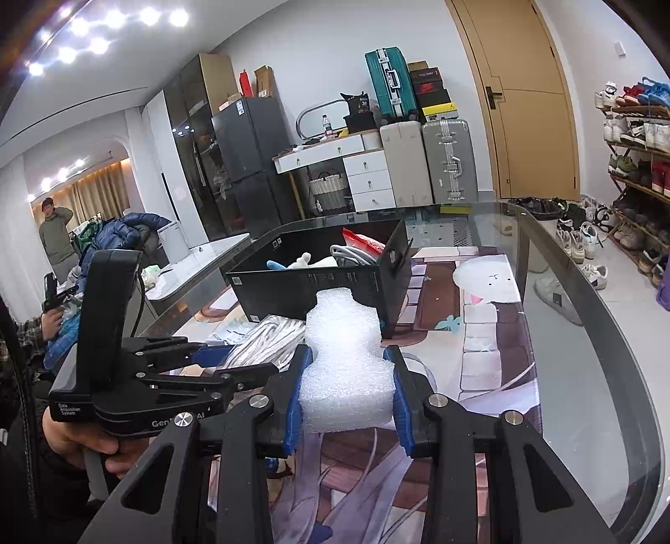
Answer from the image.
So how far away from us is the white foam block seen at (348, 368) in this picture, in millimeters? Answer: 100 mm
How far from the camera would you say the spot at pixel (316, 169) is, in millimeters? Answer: 2339 mm
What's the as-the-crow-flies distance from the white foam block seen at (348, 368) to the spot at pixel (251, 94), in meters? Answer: 2.883 m
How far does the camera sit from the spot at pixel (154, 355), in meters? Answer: 0.161 m
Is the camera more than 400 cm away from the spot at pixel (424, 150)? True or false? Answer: false
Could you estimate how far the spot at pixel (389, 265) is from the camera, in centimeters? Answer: 21.6 cm
